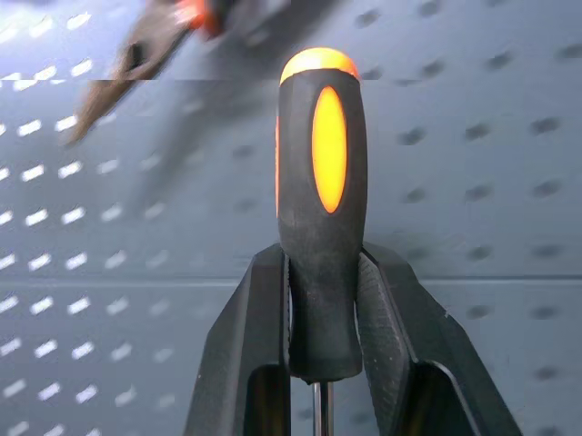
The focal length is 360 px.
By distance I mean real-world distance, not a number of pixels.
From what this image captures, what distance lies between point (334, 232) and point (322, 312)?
18 mm

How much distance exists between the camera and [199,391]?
59mm

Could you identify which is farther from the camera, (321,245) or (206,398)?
(321,245)

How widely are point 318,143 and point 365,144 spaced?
12 millimetres

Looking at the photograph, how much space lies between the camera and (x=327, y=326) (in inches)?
3.24

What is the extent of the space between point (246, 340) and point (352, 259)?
0.033 meters

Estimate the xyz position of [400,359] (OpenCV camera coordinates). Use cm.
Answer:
(1.8, 2.4, 6.0)

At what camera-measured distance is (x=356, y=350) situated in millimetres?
83

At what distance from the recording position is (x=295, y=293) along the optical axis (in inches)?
3.36

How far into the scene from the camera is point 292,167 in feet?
0.276

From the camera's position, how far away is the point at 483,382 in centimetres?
5.7

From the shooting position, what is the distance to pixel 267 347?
0.200ft

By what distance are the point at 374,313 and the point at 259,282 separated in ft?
0.081

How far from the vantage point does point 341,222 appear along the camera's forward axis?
3.26 inches

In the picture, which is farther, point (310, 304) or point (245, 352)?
point (310, 304)

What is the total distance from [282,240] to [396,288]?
29 millimetres

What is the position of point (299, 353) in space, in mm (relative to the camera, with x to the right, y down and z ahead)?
(2, 31, 84)

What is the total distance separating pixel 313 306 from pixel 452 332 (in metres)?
0.031

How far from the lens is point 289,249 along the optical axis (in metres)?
0.085

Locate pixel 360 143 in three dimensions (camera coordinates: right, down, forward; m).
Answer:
(0.016, -0.018, 0.085)
